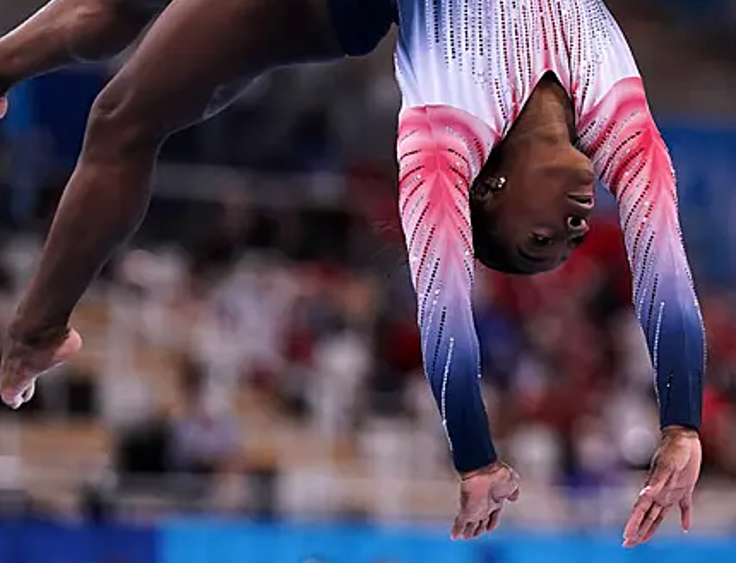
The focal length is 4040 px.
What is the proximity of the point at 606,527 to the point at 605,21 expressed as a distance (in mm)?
11974

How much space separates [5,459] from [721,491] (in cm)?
472

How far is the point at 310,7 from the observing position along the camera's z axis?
9169 mm

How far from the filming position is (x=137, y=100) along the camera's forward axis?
9.53 metres

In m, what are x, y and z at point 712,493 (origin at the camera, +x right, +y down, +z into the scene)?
(1.92, 1.18, 22.52)

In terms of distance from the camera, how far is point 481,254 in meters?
8.78

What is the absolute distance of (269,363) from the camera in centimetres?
2278

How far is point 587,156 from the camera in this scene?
871cm

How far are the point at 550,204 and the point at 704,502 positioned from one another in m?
14.3

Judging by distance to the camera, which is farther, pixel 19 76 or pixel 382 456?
pixel 382 456

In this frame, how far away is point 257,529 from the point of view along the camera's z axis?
18.8m

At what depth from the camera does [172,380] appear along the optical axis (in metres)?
21.9

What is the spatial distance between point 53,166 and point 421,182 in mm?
14316

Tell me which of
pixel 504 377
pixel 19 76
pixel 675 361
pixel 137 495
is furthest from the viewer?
pixel 504 377

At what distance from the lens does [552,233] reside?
330 inches

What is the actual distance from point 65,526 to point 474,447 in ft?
33.9

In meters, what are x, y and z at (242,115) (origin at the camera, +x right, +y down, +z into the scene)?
(-0.76, -1.00, 24.28)

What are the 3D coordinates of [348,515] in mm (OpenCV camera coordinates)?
(-97, 1160, 19974)

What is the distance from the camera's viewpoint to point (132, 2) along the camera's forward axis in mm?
9920

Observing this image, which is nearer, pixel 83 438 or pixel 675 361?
pixel 675 361

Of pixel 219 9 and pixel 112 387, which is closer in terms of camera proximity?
pixel 219 9

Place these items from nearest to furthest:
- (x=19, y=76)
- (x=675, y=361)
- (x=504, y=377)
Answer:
(x=675, y=361) → (x=19, y=76) → (x=504, y=377)

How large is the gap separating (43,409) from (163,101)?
11332 millimetres
